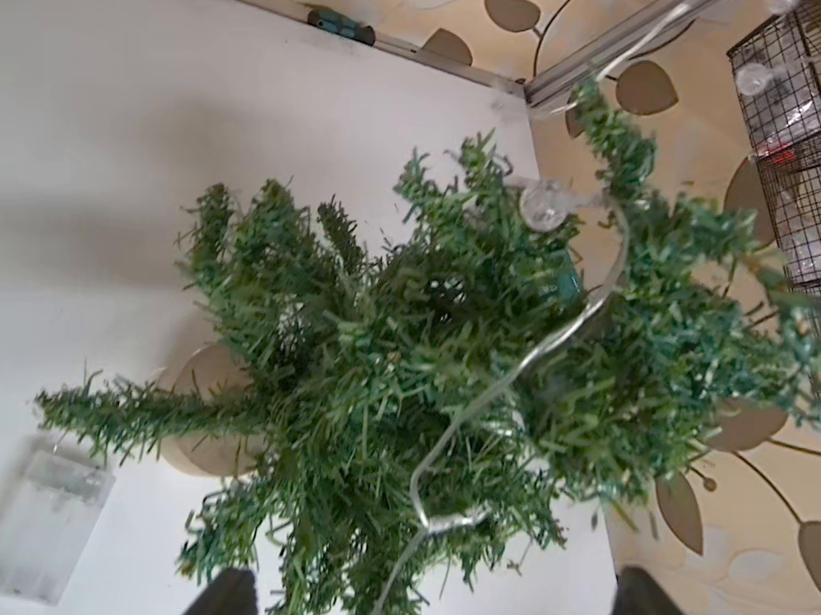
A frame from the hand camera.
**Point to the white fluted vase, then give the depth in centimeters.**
This photo doesn't show any white fluted vase.

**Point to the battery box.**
x=39, y=524

